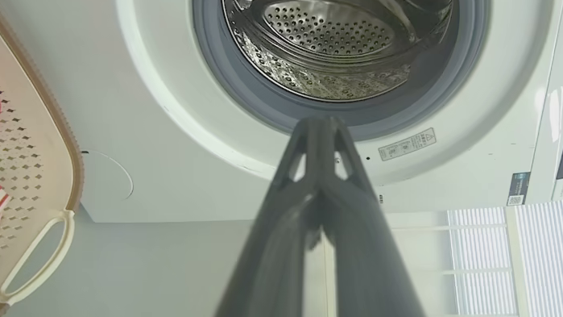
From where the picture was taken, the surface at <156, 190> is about sixty-six centimetres away.
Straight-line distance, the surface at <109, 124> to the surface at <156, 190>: thirteen centimetres.
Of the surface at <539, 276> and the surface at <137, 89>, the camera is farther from the surface at <539, 276>.
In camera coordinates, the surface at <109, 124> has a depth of fifty-eight centimetres.
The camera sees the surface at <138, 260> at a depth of ninety-one centimetres.
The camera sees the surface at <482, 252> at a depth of one hundred sixty-six centimetres.
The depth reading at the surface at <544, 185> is fifty-three centimetres.
